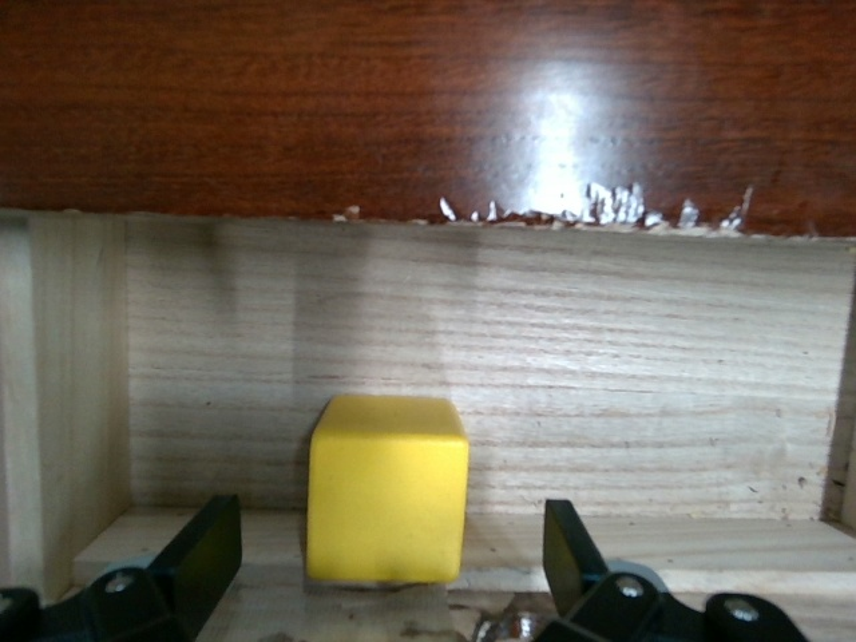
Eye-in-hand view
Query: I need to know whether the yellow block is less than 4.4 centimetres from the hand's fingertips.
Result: Yep.
